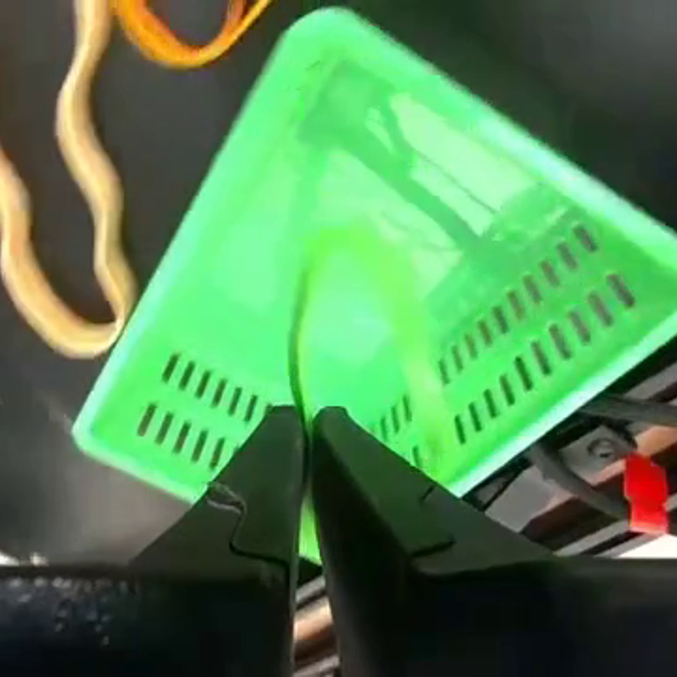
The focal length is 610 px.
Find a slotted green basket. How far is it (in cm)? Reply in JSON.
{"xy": [506, 299], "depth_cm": 19.4}
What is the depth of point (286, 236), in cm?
20.0
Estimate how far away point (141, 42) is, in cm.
17.4
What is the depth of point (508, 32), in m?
0.16
